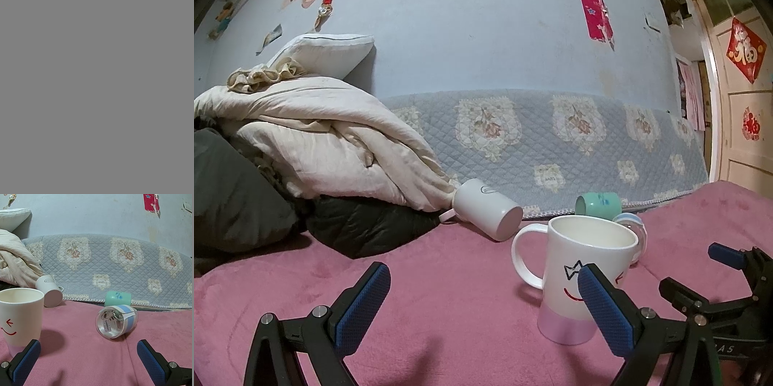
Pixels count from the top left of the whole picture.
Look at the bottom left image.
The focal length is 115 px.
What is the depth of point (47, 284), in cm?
36.5
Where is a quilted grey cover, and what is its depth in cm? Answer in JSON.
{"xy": [117, 268], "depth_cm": 55.6}
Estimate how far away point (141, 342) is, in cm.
9.6
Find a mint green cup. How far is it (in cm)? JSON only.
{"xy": [117, 297], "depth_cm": 38.3}
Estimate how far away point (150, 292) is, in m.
0.530
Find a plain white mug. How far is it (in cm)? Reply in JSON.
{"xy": [49, 291], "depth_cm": 34.5}
